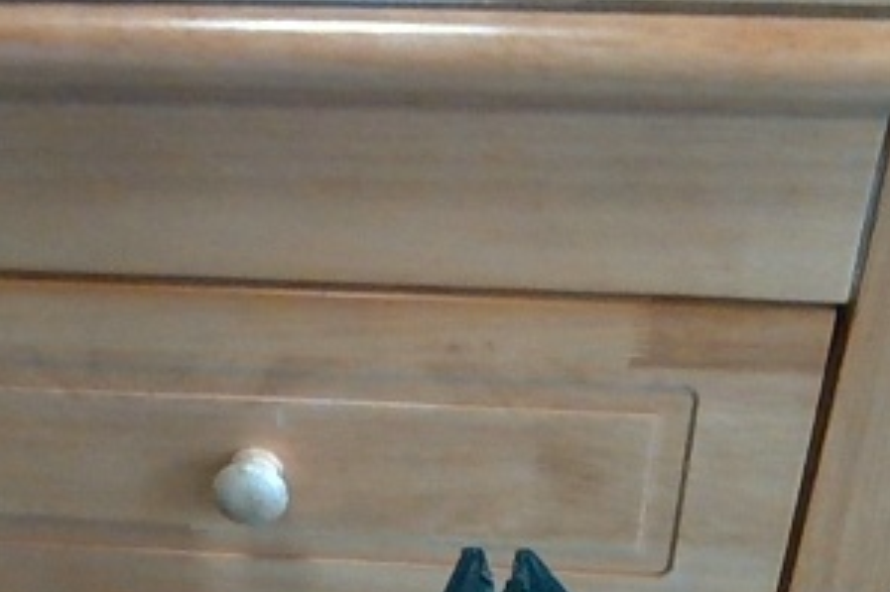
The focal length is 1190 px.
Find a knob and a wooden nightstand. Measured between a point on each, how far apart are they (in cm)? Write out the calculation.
Knob: at (248, 489), depth ≈ 39.1 cm
Wooden nightstand: at (138, 230), depth ≈ 36.3 cm
Gap across the image ≈ 8.9 cm
Depth gap = 39.1 - 36.3 = 2.8 cm
Total distance = sqrt(gap across the image^2 + depth gap^2) = sqrt(8.9^2 + 2.8^2) = 9.3 cm
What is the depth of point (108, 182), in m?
0.35
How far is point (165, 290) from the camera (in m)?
0.38
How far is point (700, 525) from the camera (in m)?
0.41
